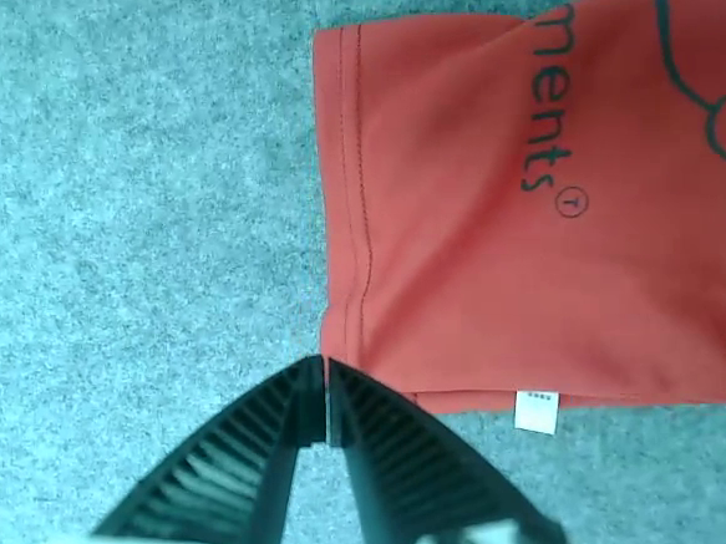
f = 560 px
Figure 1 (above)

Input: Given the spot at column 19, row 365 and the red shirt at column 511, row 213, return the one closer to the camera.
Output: Checking the spot at column 19, row 365 against the red shirt at column 511, row 213, the one with less depth is the red shirt at column 511, row 213.
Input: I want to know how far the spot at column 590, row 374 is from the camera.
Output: Along the camera's viewing axis, the spot at column 590, row 374 is 195 mm out.
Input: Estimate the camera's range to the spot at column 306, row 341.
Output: In camera coordinates, the spot at column 306, row 341 has a depth of 242 mm.
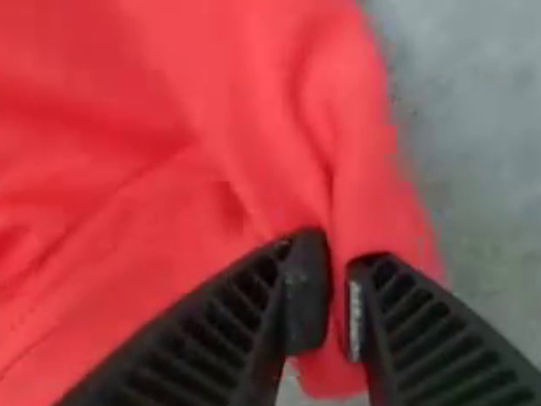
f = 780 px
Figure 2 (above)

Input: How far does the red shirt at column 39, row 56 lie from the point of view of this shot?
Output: The depth of the red shirt at column 39, row 56 is 189 mm.
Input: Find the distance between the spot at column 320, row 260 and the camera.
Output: In this image, the depth of the spot at column 320, row 260 is roughly 132 mm.
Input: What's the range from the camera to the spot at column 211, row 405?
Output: The depth of the spot at column 211, row 405 is 97 mm.
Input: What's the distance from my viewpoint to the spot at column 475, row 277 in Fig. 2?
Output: The distance from the camera to the spot at column 475, row 277 in Fig. 2 is 246 mm.
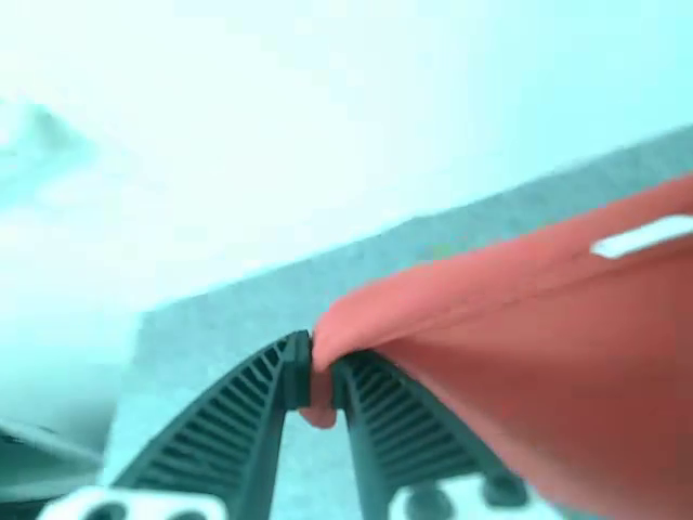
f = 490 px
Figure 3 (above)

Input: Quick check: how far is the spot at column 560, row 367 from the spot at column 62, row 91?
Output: The straight-line distance between the spot at column 560, row 367 and the spot at column 62, row 91 is 402 mm.
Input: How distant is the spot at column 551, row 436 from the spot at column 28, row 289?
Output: Measured point to point, the spot at column 28, row 289 and the spot at column 551, row 436 are 625 mm apart.
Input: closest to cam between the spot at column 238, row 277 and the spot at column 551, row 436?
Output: The spot at column 238, row 277 and the spot at column 551, row 436 differ in depth, and the closer of them is the spot at column 551, row 436.
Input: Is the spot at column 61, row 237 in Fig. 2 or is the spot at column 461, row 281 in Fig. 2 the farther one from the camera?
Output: Of the spot at column 61, row 237 in Fig. 2 and the spot at column 461, row 281 in Fig. 2, the one with the larger depth is the spot at column 461, row 281 in Fig. 2.
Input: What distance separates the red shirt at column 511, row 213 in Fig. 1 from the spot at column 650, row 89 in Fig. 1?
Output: The distance separating the red shirt at column 511, row 213 in Fig. 1 and the spot at column 650, row 89 in Fig. 1 is roughly 57 mm.
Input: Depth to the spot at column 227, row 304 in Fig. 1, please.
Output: Along the camera's viewing axis, the spot at column 227, row 304 in Fig. 1 is 245 mm out.
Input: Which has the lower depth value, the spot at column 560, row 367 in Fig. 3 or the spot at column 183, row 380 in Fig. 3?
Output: Comparing the spot at column 560, row 367 in Fig. 3 and the spot at column 183, row 380 in Fig. 3, the smaller distance from the camera belongs to the spot at column 560, row 367 in Fig. 3.
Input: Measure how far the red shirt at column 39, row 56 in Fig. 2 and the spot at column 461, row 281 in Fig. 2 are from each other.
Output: In the real scene, the red shirt at column 39, row 56 in Fig. 2 and the spot at column 461, row 281 in Fig. 2 are separated by 139 mm, point to point.
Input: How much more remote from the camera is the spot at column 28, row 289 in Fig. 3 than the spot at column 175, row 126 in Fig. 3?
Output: The spot at column 28, row 289 in Fig. 3 is farther from the camera than the spot at column 175, row 126 in Fig. 3 by 184 mm.
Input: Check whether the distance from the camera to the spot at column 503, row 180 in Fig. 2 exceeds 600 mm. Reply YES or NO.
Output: NO.
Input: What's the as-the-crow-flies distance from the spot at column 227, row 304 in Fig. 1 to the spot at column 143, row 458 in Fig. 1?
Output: Measured point to point, the spot at column 227, row 304 in Fig. 1 and the spot at column 143, row 458 in Fig. 1 are 92 mm apart.
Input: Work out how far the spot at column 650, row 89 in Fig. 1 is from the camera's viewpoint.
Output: The depth at the spot at column 650, row 89 in Fig. 1 is 180 mm.
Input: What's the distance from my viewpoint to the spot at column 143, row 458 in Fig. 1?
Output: The spot at column 143, row 458 in Fig. 1 has a depth from the camera of 269 mm.
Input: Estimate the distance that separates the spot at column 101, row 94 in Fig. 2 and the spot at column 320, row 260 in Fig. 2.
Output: The vector from the spot at column 101, row 94 in Fig. 2 to the spot at column 320, row 260 in Fig. 2 has a length of 84 mm.
